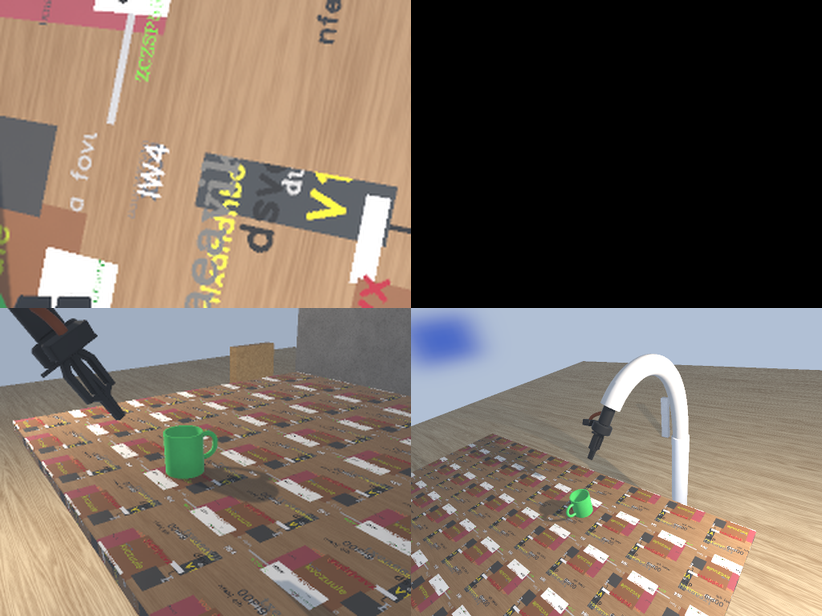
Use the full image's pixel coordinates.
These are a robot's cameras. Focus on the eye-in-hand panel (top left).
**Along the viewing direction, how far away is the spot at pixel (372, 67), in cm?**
approx. 25.2 cm

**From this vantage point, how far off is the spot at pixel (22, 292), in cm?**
approx. 29.0 cm

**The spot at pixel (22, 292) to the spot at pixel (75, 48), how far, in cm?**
approx. 9.3 cm

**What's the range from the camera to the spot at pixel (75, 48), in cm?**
approx. 29.2 cm

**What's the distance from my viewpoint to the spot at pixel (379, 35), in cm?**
approx. 25.3 cm

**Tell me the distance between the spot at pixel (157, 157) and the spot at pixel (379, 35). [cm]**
approx. 8.3 cm

